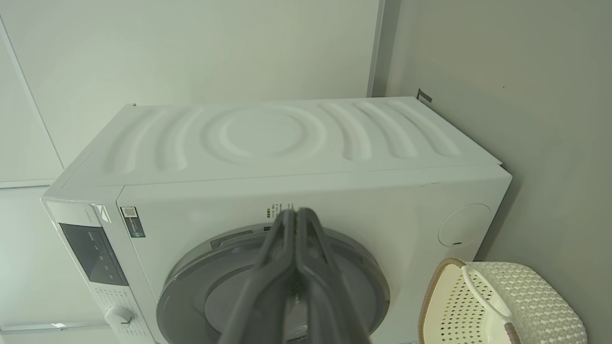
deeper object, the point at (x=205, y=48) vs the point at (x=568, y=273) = the point at (x=205, y=48)
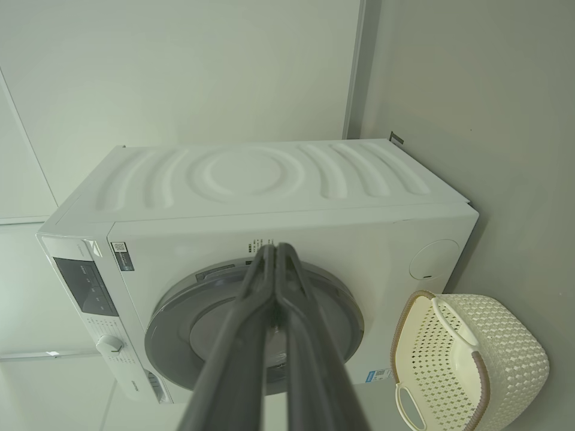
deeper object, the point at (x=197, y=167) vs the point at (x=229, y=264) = the point at (x=197, y=167)
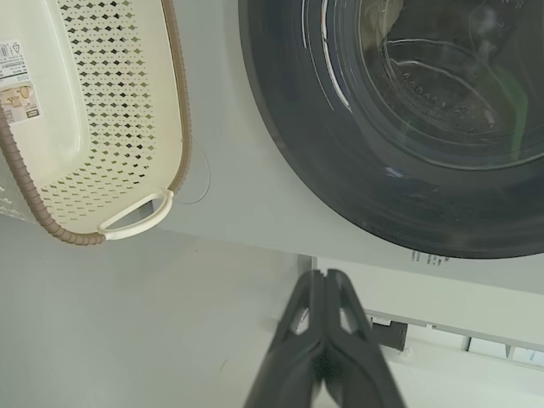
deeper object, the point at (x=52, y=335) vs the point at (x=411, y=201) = the point at (x=52, y=335)
